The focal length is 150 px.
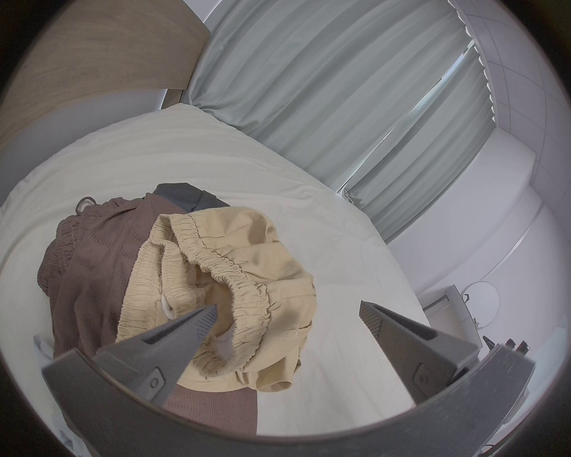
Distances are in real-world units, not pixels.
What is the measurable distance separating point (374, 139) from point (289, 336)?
1.440 m

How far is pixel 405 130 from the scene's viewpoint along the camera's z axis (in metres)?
0.964

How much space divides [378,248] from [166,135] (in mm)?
1296

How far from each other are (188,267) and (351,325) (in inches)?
15.60

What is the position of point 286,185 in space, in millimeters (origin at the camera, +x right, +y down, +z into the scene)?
(6, -193, 679)

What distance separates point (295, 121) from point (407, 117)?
97.9 cm

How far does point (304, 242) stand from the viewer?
458mm

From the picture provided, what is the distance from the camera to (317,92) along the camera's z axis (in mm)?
794

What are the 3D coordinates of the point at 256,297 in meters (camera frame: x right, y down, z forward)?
(-0.021, 0.048, 0.103)

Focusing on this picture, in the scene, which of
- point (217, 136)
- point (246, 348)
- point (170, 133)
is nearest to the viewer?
point (246, 348)

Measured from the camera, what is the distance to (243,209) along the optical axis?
8.59 inches

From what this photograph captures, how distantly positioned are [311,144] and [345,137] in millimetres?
280

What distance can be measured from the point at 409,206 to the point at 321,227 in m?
1.742

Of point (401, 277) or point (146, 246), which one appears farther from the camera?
point (401, 277)

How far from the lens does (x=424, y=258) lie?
1662 millimetres

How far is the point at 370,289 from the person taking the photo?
0.516m

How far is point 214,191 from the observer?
0.356 metres

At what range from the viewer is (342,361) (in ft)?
0.823

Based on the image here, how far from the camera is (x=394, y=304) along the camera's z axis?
1.841 feet

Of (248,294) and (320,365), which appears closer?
(248,294)

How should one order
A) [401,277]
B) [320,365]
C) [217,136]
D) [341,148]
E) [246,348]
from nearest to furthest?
[246,348] < [320,365] < [217,136] < [401,277] < [341,148]

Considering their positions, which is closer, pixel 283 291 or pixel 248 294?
pixel 248 294

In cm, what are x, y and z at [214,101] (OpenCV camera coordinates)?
(-44.2, -79.7, 73.5)
